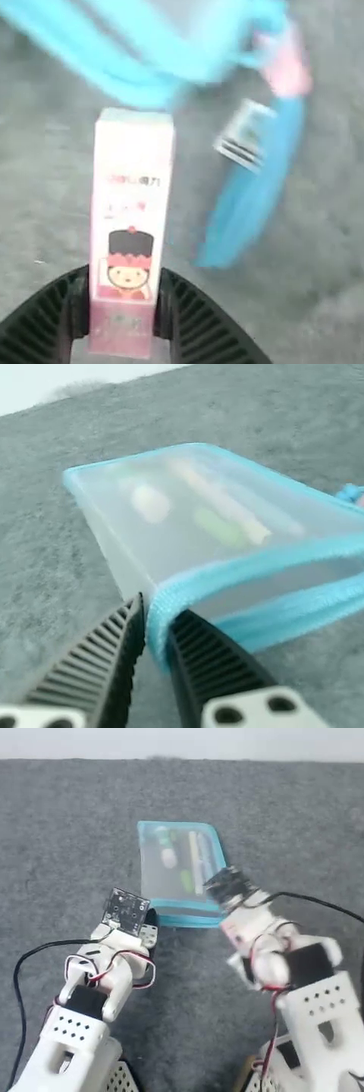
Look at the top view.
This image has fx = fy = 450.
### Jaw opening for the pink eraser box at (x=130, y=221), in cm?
I'd estimate 1.9 centimetres.

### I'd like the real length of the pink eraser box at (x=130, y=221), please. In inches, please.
Looks like 2.6 inches.

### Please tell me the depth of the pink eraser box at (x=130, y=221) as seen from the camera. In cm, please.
11.1 centimetres from the camera.

